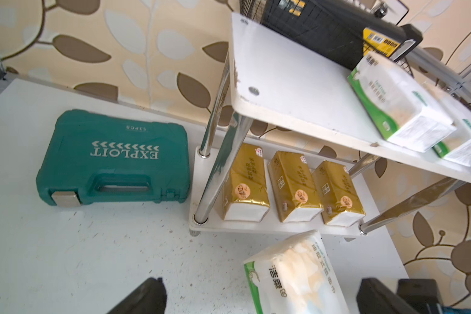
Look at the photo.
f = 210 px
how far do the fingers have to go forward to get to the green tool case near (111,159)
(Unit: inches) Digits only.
12.2

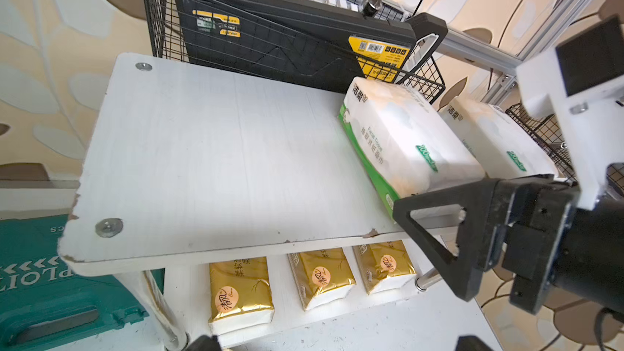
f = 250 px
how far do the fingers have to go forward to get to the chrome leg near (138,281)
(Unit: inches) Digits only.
2.7

